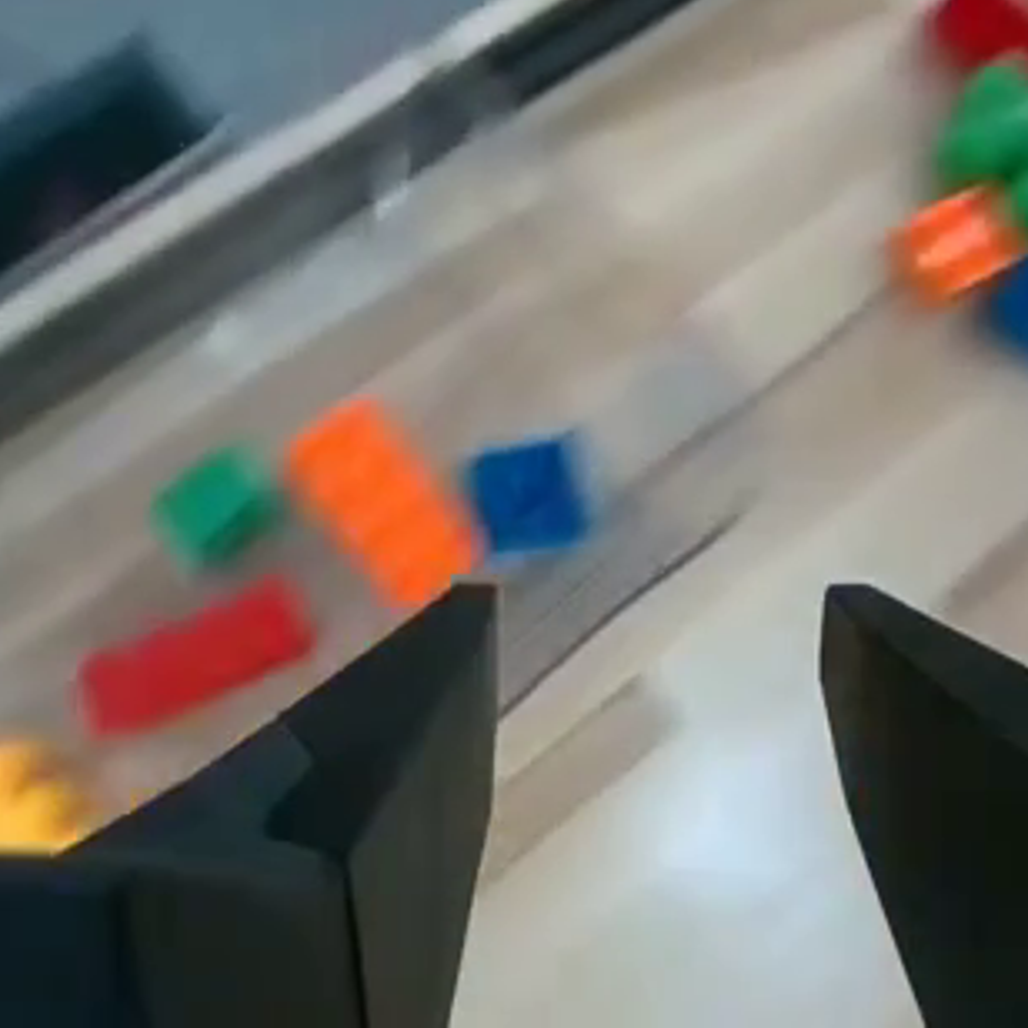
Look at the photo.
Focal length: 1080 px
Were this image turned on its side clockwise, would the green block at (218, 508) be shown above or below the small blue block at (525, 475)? above
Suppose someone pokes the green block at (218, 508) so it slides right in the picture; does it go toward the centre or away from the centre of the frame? toward the centre
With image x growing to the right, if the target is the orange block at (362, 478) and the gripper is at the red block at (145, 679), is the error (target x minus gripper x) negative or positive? positive
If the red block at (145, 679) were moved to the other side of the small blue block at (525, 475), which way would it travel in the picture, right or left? right
